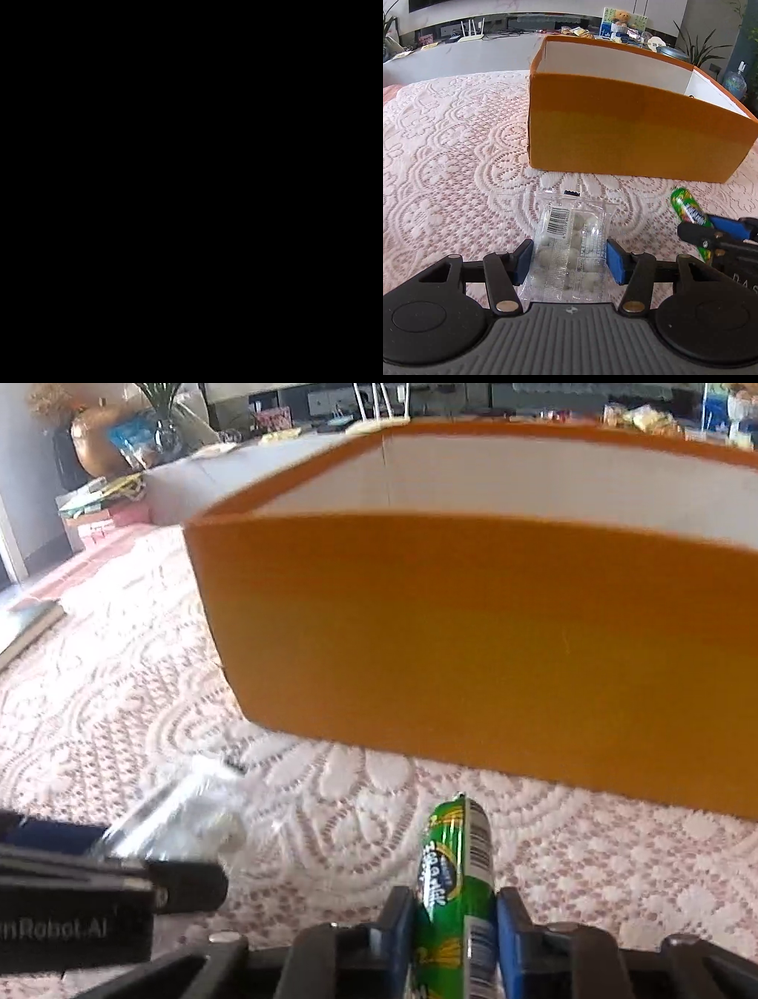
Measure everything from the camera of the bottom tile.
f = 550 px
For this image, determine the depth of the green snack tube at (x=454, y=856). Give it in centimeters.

13.1 cm

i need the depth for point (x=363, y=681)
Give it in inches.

9.4 in

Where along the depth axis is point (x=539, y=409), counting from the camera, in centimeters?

166.3 cm

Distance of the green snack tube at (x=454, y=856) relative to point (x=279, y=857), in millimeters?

112 mm

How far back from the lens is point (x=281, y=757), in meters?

0.271 m

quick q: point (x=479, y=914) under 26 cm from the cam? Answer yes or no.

Yes

